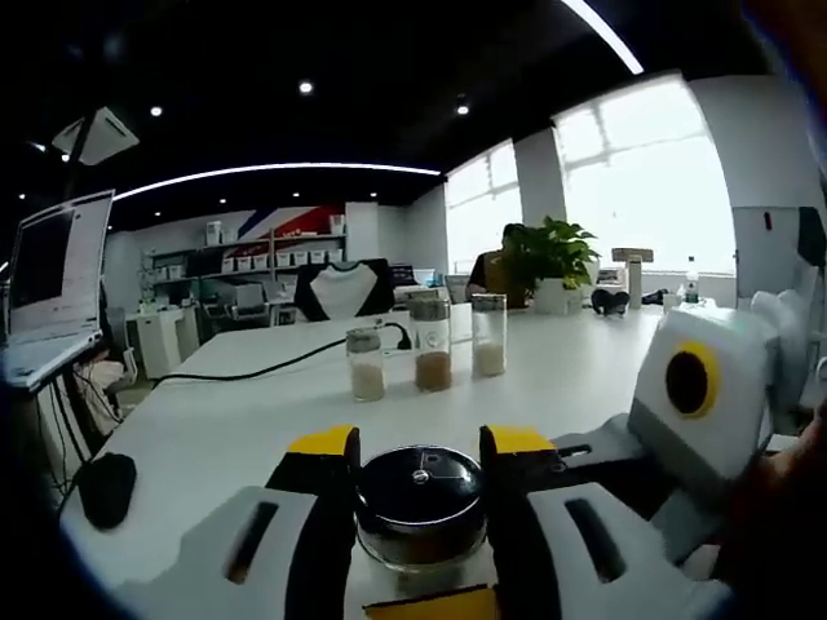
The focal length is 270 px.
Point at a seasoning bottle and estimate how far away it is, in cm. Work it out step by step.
Pixel: (429, 313)
Edge pixels: (429, 298), (434, 390)
Size in the image = √((434 − 429)² + (390 − 298)²) = 92 px
Actual size ≈ 12.4 cm
Depth = focal length × actual size ÷ size in the image = 270 × 12.4 ÷ 92 = 36.4 cm
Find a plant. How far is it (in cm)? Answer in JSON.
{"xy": [552, 251], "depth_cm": 90.4}
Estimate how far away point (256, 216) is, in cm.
438.9
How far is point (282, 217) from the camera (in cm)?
462.1
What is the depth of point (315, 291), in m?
1.20
